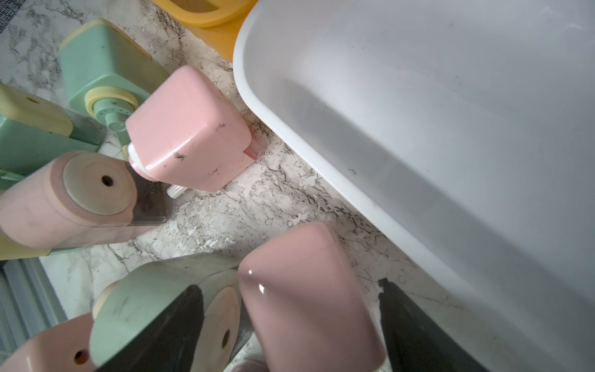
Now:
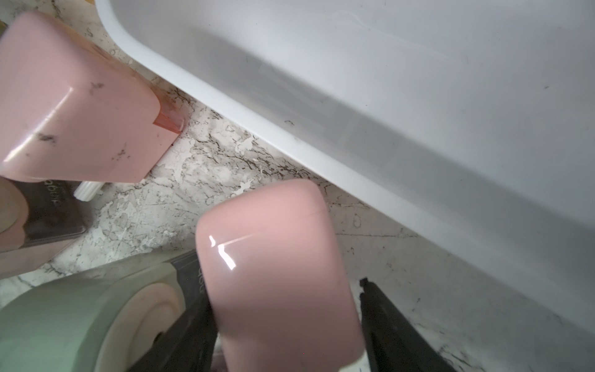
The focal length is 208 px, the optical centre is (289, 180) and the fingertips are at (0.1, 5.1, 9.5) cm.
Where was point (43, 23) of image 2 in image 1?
[196, 76]
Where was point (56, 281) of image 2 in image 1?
[157, 263]
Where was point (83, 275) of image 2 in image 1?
[174, 263]
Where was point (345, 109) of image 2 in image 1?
[403, 167]
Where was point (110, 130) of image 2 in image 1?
[215, 155]
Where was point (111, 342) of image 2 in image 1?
[203, 327]
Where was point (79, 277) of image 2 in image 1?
[173, 265]
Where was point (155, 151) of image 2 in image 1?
[235, 171]
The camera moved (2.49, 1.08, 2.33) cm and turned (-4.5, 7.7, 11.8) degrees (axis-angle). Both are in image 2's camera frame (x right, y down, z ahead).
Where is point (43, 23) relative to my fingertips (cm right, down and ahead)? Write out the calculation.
Same point in image 1: (196, 76)
Lens distortion: small
Corrected for the turn = (196, 76) rotated by (4.5, -7.7, -11.8) degrees = (131, 72)
Shift in x = 131 - 43 = 88 px
Pixels from centre = 131 - 289 = -158 px
Depth = (focal length * move right - pixels from centre * move ahead) / shift = (208 * 2.49 - (-158) * 2.33) / 88 = (517.92 - (-368.14)) / 88 = 886.06 / 88 = 10.1 cm
Right of the camera ≈ -12.0 cm
Down from the camera ≈ -7.1 cm
From the fingertips = (right, down, depth) - fingertips = (-12.0, -7.1, 10.1) - (0.1, 5.1, 9.5) = (-12.1, -12.2, 0.6) cm
Between the fingers? no
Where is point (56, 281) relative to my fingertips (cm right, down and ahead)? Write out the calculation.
Same point in image 1: (157, 263)
Lens distortion: small
Corrected for the turn = (157, 263) rotated by (4.5, -7.7, -11.8) degrees = (140, 281)
Shift in x = 140 - 56 = 84 px
Pixels from centre = 140 - 289 = -149 px
Depth = (focal length * move right - pixels from centre * move ahead) / shift = (208 * 2.49 - (-149) * 2.33) / 84 = (517.92 - (-347.17)) / 84 = 865.09 / 84 = 10.3 cm
Right of the camera ≈ -11.6 cm
Down from the camera ≈ 4.7 cm
From the fingertips = (right, down, depth) - fingertips = (-11.6, 4.7, 10.3) - (0.1, 5.1, 9.5) = (-11.7, -0.4, 0.8) cm
Between the fingers? no
